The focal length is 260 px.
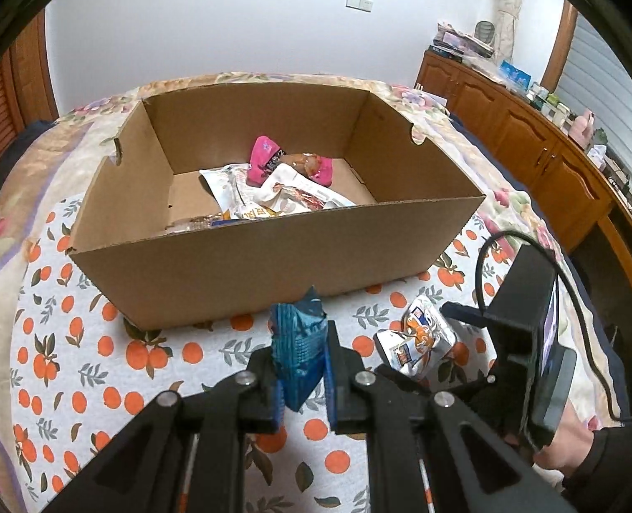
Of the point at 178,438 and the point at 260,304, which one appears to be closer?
the point at 178,438

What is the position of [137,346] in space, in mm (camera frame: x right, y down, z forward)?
(-159, 80, 178)

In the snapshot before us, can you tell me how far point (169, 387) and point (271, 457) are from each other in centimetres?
10.0

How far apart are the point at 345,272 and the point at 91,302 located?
259mm

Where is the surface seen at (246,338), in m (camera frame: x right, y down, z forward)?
(-0.059, 0.070, 0.207)

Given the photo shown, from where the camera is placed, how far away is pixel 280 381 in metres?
0.080

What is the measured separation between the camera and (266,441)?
0.519 ft

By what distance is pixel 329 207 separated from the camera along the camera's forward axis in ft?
0.960

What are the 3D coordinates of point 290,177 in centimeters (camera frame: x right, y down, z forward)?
(-3.2, -9.9, 30.9)

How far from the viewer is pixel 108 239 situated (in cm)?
13.2

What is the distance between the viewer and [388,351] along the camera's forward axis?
0.698ft

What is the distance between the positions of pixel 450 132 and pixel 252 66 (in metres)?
1.249

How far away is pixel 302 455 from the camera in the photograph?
0.156 m

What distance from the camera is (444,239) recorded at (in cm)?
22.6

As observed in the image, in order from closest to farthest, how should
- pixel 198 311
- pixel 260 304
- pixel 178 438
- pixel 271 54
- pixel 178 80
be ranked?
pixel 178 438, pixel 198 311, pixel 260 304, pixel 178 80, pixel 271 54

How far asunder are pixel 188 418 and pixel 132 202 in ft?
0.648

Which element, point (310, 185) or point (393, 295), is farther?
point (310, 185)

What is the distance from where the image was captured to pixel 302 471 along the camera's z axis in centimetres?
14.7

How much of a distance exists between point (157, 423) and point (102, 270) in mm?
102

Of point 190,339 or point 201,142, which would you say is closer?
point 190,339

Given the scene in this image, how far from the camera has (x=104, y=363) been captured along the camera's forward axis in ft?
0.519

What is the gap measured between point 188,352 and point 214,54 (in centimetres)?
164.5

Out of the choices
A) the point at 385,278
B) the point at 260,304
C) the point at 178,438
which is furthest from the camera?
the point at 385,278
